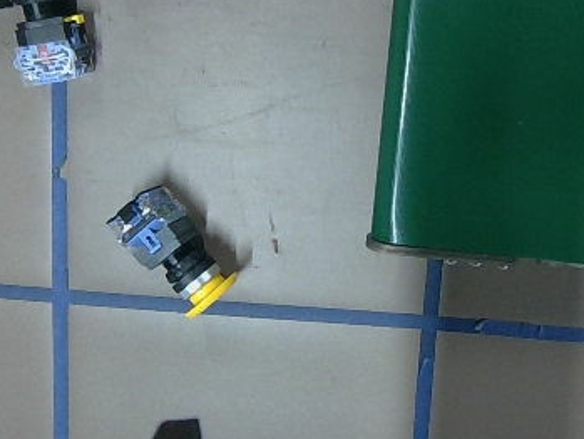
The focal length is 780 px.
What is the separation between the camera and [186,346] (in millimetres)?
530

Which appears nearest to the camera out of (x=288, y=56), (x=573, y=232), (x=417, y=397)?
(x=573, y=232)

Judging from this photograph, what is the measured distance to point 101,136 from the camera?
49.9 centimetres

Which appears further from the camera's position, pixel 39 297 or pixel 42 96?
pixel 39 297

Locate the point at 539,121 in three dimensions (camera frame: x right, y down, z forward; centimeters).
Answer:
(12.8, -5.0, 38.9)

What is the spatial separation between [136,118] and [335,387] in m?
0.217

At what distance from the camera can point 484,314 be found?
19.56 inches

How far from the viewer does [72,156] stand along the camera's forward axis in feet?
1.657

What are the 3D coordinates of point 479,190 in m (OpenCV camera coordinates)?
(0.098, -0.015, 0.401)

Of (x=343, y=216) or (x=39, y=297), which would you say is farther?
(x=39, y=297)

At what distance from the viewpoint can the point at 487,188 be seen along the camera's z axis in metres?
0.400

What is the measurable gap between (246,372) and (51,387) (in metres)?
0.133

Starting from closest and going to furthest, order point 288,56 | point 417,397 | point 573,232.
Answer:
point 573,232
point 288,56
point 417,397

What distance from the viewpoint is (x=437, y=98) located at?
39.2 cm

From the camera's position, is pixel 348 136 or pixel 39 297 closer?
pixel 348 136

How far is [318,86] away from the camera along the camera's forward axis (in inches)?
18.56

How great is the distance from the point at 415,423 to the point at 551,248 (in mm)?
177

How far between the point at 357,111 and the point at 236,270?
130 mm

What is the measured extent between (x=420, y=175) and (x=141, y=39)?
7.78 inches

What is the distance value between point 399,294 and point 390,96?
0.153m

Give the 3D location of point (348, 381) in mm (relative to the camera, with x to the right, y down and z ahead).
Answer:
(38, 106, 521)

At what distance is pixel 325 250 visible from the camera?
499 millimetres

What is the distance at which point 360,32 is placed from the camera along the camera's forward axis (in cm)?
45.9
